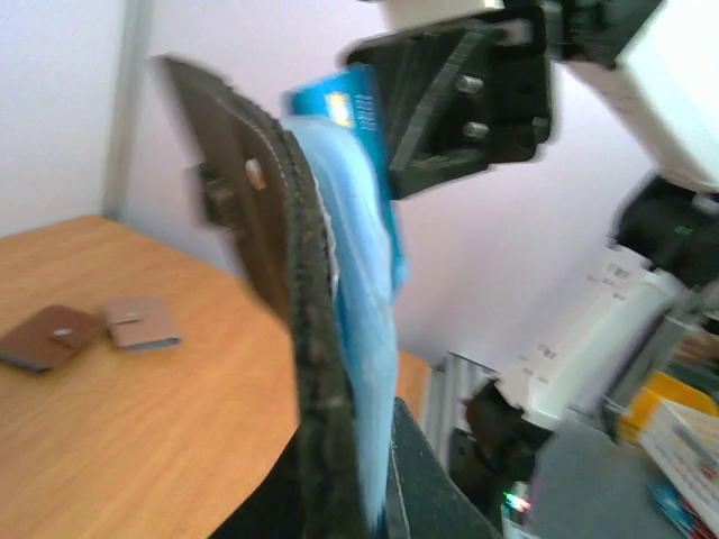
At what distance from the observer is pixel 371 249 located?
0.244 ft

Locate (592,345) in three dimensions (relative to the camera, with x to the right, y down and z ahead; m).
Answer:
(0.232, 0.078, 0.428)

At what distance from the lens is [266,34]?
0.711m

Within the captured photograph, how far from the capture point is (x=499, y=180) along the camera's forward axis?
699mm

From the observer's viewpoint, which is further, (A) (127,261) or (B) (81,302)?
(A) (127,261)

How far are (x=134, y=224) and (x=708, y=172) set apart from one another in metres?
0.904

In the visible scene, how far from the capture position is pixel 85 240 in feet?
2.471

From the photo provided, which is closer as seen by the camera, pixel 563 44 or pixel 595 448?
pixel 563 44

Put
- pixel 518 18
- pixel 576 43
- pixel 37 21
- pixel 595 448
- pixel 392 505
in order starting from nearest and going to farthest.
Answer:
pixel 392 505, pixel 518 18, pixel 576 43, pixel 37 21, pixel 595 448

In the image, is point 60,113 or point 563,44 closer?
point 563,44

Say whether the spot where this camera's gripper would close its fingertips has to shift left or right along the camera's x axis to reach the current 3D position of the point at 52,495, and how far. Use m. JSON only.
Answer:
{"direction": "left", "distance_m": 0.264}

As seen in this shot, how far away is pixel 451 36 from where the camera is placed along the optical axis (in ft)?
0.591

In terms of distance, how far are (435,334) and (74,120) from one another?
0.721 m

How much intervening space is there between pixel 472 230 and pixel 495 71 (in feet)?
1.797

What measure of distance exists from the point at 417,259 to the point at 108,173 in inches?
24.05

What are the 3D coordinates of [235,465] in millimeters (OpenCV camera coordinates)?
(-128, 211, 463)

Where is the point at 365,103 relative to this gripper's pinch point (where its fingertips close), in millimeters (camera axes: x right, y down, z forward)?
(3, -87, 50)

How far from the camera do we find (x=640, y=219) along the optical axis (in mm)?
415

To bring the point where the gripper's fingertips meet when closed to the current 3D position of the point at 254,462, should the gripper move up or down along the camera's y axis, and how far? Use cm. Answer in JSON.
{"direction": "down", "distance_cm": 17.9}

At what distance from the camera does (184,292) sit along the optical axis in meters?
0.715

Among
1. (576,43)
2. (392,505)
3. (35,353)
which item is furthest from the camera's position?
(35,353)

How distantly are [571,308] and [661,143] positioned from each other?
18.1 cm

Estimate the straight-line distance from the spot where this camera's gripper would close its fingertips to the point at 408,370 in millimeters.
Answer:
659

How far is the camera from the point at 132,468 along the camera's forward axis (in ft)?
1.385

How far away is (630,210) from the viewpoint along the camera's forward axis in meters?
0.424

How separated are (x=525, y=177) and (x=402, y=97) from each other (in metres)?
0.574

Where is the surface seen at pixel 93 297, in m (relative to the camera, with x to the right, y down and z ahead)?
(-0.378, 0.044, 0.629)
